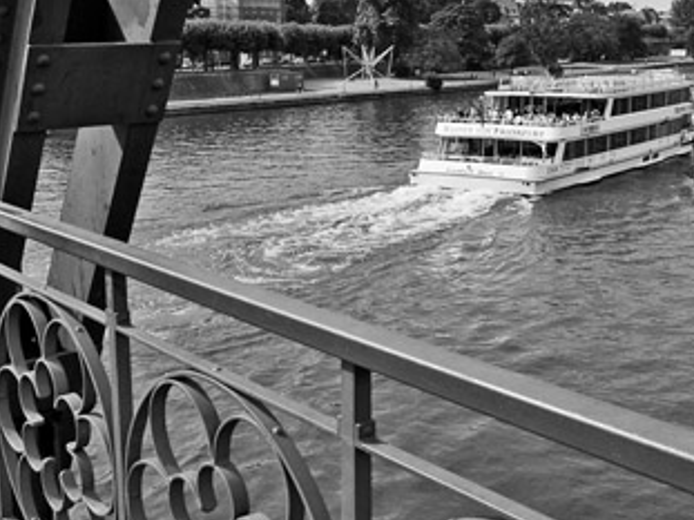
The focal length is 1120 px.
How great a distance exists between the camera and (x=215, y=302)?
2.03 meters

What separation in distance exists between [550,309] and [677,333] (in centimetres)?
302

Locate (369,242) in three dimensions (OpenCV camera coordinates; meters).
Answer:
(0.60, -0.49, 32.66)

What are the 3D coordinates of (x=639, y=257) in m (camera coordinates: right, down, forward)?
(8.19, -0.01, 33.43)

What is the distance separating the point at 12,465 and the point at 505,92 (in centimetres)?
4404

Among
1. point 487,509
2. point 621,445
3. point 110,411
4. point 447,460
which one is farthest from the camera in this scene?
point 447,460

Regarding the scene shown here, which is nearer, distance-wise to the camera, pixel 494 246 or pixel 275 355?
pixel 275 355

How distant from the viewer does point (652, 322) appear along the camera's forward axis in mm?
27084

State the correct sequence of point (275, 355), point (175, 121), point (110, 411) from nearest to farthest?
point (110, 411), point (275, 355), point (175, 121)

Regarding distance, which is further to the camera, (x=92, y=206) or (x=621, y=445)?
(x=92, y=206)

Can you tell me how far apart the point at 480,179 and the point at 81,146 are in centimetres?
3865

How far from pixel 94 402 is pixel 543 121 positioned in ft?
138

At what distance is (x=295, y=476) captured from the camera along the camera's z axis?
189 centimetres

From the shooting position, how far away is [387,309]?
26.0m

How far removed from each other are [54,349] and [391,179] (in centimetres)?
4215

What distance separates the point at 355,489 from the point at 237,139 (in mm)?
58441

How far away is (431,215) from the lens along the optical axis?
123 feet

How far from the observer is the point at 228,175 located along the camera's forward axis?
45.2m

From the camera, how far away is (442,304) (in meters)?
26.8

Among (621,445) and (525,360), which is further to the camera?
(525,360)

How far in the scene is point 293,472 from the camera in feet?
6.21

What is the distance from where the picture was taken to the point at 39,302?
2.87m

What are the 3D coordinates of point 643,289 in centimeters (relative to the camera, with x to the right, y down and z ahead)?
(754, 80, 3026)
